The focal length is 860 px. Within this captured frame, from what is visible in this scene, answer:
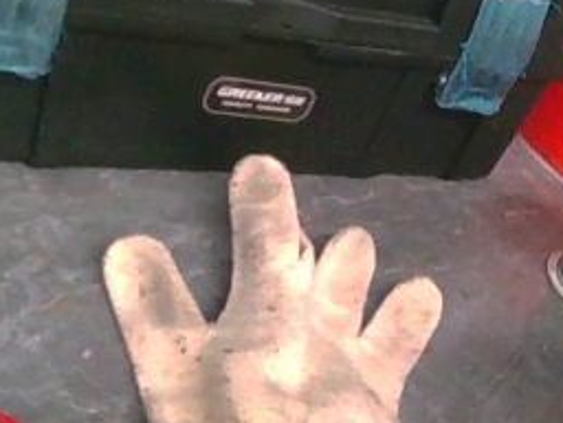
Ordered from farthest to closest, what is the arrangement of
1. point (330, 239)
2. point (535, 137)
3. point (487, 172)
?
point (535, 137) > point (487, 172) > point (330, 239)

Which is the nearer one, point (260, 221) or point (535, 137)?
point (260, 221)

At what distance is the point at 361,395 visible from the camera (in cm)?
35.5

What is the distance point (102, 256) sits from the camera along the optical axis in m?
0.407

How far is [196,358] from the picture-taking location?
1.141 feet

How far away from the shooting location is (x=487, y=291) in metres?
0.474

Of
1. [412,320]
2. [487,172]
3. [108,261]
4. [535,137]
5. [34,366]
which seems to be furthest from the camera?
[535,137]

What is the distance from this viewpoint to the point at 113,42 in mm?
395

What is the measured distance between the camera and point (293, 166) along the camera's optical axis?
500 mm

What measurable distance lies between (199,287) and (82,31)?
0.127 metres

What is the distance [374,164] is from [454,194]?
2.48 inches

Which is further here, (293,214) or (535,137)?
(535,137)

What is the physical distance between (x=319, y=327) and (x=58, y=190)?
14.6cm

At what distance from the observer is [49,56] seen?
383 mm

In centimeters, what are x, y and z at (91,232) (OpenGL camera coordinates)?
(-8.9, -0.9, -41.9)

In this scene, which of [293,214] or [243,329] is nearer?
[243,329]

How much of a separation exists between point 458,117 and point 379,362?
0.591ft

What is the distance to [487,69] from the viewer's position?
46.6 centimetres

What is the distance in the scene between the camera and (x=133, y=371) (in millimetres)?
360

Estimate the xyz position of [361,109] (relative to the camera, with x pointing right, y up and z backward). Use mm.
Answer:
(46, 58, -481)

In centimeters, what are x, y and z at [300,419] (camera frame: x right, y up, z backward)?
(0.8, -7.7, -32.6)

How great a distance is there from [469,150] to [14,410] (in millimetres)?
316

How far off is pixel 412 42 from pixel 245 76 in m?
0.090
